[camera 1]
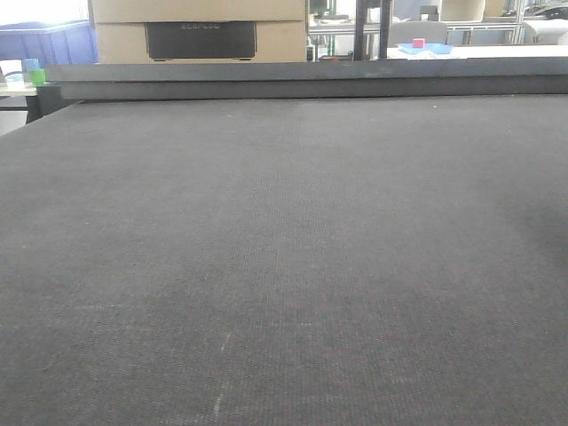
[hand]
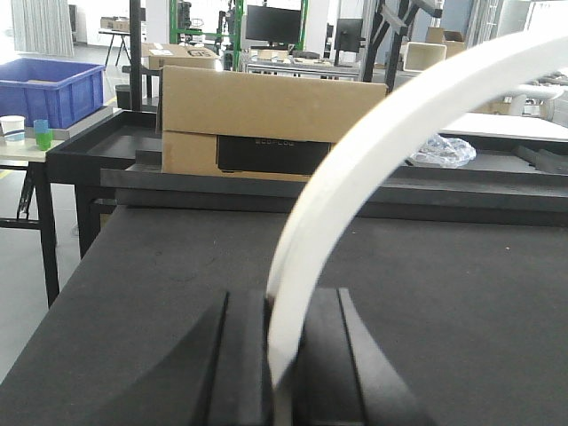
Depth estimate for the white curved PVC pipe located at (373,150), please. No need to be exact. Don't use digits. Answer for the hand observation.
eight centimetres
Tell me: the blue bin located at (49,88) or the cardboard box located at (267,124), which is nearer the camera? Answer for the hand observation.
the cardboard box
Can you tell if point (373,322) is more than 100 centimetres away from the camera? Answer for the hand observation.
no
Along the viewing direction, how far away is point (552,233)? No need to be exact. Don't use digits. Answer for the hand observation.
ninety-seven centimetres
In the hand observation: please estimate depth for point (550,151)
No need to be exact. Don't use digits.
one hundred ninety-nine centimetres
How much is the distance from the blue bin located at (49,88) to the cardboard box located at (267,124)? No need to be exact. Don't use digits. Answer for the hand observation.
eighty-five centimetres
